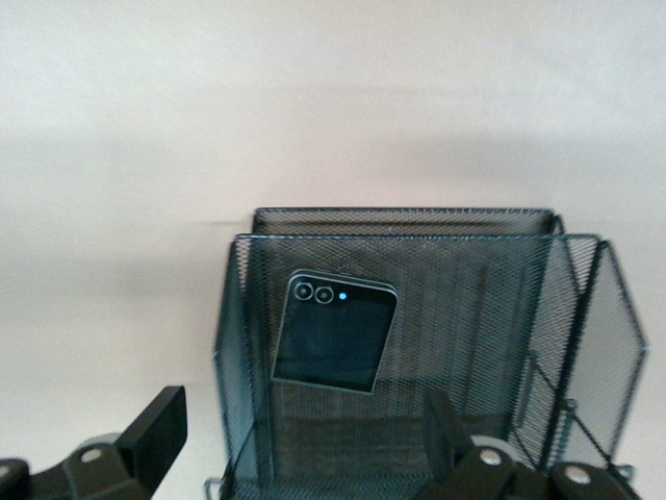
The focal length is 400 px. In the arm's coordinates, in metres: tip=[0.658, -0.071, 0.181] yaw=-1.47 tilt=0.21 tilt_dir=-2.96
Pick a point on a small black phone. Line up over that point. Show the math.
Small black phone: pixel (333, 331)
Where the gripper would land: (314, 296)
Error right in the picture ≈ 0.012 m
Error up in the picture ≈ -0.026 m
Picture right, in the arm's axes = (cos(yaw), sin(yaw)) = (cos(-1.47), sin(-1.47)) = (0.101, -0.995)
Picture up, in the arm's axes = (-sin(yaw), cos(yaw)) = (0.995, 0.101)
Move = error right × picture right + error up × picture up = 0.012 × (0.101, -0.995) + (-0.026) × (0.995, 0.101) = (-0.025, -0.015) m
Target = tip + move = (0.658, -0.071) + (-0.025, -0.015) = (0.633, -0.086) m
Length of the move = √((-0.025)² + (-0.015)²) = 0.029 m
Lined up already (within 0.02 m)? 0.029 ≥ 0.02, so no
